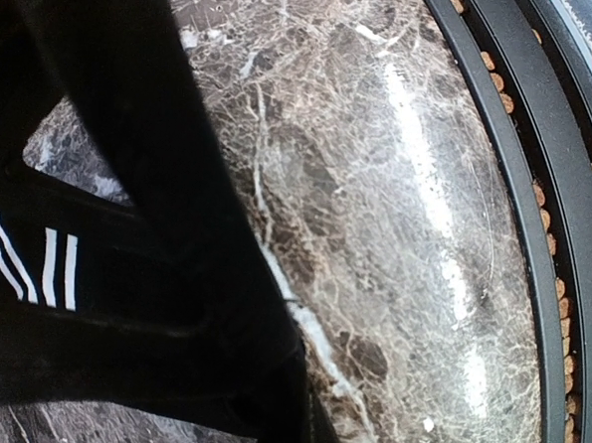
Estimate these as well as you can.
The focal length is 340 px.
**Question:** For this image, determine the depth of the surface at (306,124). Give it in centimetres. No need to be exact.
**Answer:** Around 11 cm.

**Question:** distance from the surface at (306,124) to the surface at (197,8), in centimetres? No need to be exact.
**Answer:** Around 7 cm.

**Question:** Distance of the surface at (507,398) relative to the surface at (377,153), in centimetres? No need to be exact.
**Answer:** Around 9 cm.

**Question:** How far back from the lens is the surface at (461,198), in centimetres? No need to be exact.
**Answer:** Around 10 cm.

**Question:** What's the distance from my viewpoint to the surface at (507,398), in centimetres? No need to be exact.
**Answer:** Around 9 cm.

**Question:** How far back from the lens is the surface at (345,352), in centimetres? No need to be exact.
**Answer:** Around 10 cm.

